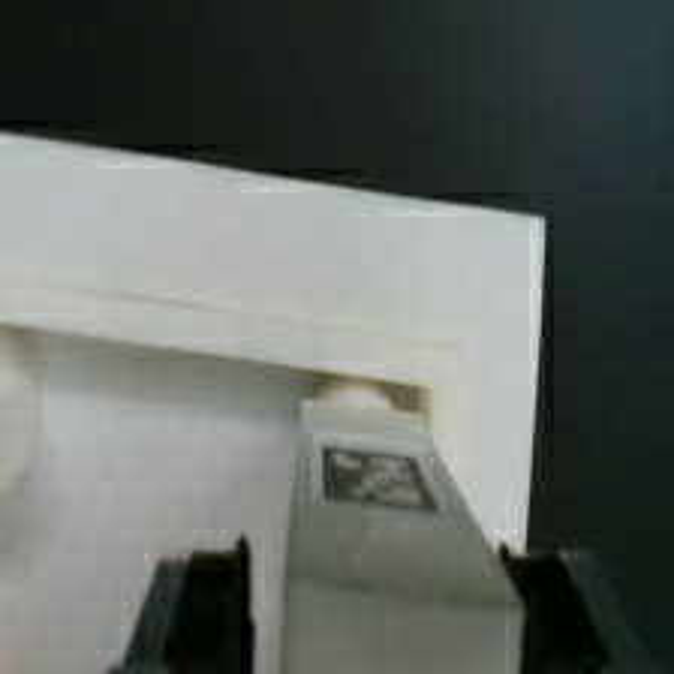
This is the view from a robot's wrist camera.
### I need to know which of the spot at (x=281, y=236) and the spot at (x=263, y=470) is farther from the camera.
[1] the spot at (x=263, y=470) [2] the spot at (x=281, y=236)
[1]

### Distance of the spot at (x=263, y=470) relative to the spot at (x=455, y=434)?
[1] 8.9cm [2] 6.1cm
[2]

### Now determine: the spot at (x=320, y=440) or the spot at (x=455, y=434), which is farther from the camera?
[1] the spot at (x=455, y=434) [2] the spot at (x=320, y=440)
[1]

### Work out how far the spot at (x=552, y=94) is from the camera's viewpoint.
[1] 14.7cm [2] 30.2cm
[1]

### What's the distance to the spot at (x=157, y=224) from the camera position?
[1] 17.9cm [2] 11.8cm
[2]

